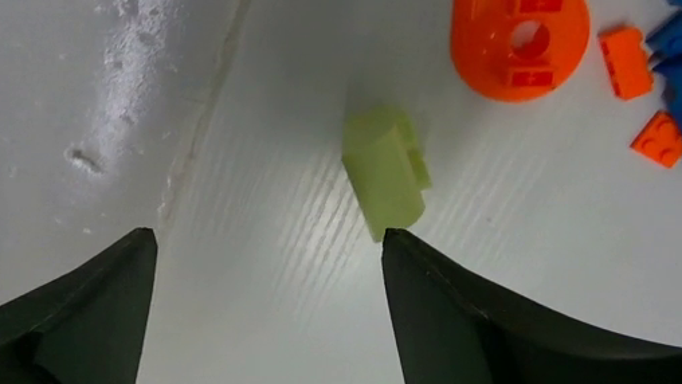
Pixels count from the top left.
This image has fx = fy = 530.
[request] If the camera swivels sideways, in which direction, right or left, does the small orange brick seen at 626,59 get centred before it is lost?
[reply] Right
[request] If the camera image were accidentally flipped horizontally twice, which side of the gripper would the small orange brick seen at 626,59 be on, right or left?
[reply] Right
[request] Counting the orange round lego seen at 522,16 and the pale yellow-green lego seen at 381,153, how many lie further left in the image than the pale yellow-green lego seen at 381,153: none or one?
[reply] None
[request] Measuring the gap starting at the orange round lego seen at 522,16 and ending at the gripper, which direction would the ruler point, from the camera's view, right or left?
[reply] Left
